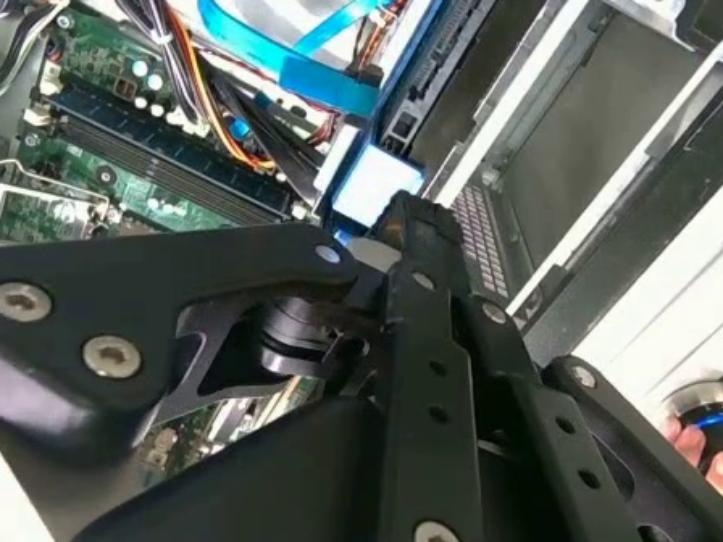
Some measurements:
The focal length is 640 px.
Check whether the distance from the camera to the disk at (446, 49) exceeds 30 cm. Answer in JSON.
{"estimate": false}
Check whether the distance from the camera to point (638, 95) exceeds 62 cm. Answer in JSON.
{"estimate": false}
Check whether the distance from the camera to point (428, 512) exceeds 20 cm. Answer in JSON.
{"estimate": false}
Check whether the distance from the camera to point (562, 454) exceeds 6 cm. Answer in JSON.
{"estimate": true}
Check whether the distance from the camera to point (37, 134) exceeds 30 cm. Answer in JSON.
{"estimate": true}
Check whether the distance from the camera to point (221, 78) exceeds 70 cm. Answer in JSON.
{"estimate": false}
